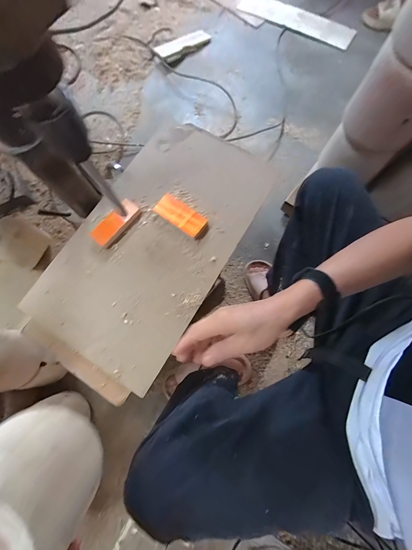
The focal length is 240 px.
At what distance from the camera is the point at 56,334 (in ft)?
1.488

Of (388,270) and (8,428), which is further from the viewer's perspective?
(388,270)

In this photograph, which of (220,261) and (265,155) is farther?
(265,155)

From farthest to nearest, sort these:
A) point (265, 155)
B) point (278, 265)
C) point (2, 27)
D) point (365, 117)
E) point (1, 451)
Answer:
point (265, 155) → point (278, 265) → point (365, 117) → point (1, 451) → point (2, 27)

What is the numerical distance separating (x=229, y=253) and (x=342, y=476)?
375mm

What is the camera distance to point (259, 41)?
3.629ft

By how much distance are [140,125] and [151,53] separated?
0.472m

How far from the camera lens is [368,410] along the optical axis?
0.310 meters

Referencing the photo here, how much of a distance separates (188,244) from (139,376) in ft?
0.882

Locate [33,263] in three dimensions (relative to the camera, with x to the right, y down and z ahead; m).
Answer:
(-0.531, -0.035, 0.730)

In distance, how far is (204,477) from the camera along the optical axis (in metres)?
0.294

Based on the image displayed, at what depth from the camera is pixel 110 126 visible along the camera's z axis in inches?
36.87

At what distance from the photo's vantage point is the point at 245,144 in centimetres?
90.0

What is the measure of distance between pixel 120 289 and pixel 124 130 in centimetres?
81.8

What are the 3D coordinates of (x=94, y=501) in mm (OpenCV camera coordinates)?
(-292, 592, 620)

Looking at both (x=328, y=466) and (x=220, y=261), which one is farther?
(x=220, y=261)

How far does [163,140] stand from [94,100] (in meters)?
0.715

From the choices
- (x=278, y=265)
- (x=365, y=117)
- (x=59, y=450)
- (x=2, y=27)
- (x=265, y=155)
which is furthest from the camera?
(x=265, y=155)

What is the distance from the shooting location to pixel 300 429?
1.120ft

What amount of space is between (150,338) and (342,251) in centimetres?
35.2

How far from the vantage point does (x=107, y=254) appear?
1.617 feet

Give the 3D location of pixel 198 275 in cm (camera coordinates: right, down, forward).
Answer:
(-1.5, 0.1, 47.3)

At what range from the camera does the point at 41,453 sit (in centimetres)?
22.8
